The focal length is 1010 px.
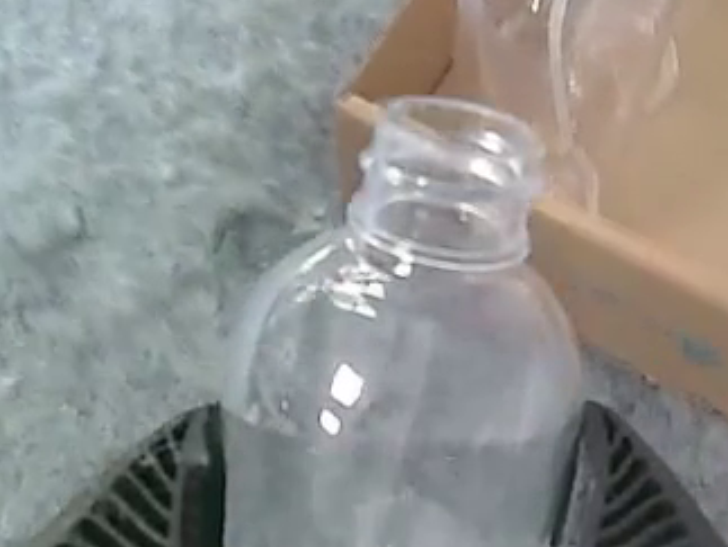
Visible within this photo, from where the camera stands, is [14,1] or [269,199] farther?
[14,1]

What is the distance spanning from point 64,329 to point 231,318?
1.63 inches

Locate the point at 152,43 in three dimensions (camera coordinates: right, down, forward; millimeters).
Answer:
(-60, -65, 291)

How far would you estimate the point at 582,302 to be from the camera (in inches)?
8.92

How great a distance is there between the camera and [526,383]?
0.13m

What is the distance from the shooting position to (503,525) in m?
0.13

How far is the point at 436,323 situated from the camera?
0.13m

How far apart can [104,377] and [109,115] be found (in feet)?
0.25

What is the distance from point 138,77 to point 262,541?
0.18m

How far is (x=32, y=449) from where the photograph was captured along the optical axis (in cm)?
24.6

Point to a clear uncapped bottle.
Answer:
(402, 343)

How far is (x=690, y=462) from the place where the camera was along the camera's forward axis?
0.24 metres

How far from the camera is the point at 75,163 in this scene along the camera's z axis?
0.28 m

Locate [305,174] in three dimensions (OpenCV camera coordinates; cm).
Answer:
(-1.6, -2.6, 27.1)

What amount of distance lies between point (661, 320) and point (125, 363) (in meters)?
0.13

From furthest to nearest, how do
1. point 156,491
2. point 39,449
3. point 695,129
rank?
1. point 695,129
2. point 39,449
3. point 156,491

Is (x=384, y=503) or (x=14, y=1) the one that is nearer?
(x=384, y=503)

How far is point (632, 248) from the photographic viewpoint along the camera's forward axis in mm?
198
